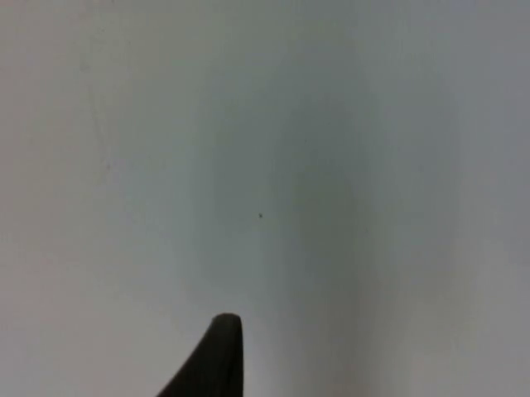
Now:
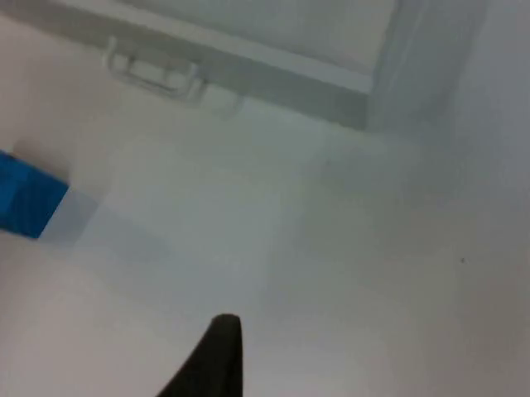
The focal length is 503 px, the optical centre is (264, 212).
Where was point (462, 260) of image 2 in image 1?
[262, 217]
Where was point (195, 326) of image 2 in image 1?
[30, 383]
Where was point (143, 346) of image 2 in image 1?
out of view
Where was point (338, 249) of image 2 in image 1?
[147, 251]
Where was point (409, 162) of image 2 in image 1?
[185, 143]
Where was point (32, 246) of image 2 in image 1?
out of view
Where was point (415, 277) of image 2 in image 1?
[226, 250]
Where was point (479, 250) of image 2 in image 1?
[274, 202]
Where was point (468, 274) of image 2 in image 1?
[271, 228]
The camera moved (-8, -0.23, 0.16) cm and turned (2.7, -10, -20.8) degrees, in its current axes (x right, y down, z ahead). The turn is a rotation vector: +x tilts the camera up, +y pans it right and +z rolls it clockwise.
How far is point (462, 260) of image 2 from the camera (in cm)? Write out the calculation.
Same point in image 1: (262, 217)
Lens distortion: small
With the camera's turn undone = (262, 217) rotated by (-2.7, 10, 20.8) degrees = (343, 255)
Disparity in x = 343 - 462 = -119 px
Pixels from centre = 343 - 264 = 79 px
Depth = (focal length * move right - pixels from centre * move ahead) / disparity = (503 * (-8) - 79 * 0.16) / (-119) = (-4024 - 12.64) / (-119) = -4036.64 / (-119) = 33.9 cm
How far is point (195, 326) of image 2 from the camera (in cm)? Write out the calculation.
Same point in image 1: (30, 383)
Lens distortion: small
With the camera's turn undone = (30, 383) rotated by (-2.7, 10, 20.8) degrees = (80, 322)
Disparity in x = 80 - 195 = -115 px
Pixels from centre = 80 - 264 = -184 px
Depth = (focal length * move right - pixels from centre * move ahead) / disparity = (503 * (-8) - (-184) * 0.16) / (-115) = (-4024 - (-29.44)) / (-115) = -3994.56 / (-115) = 34.7 cm
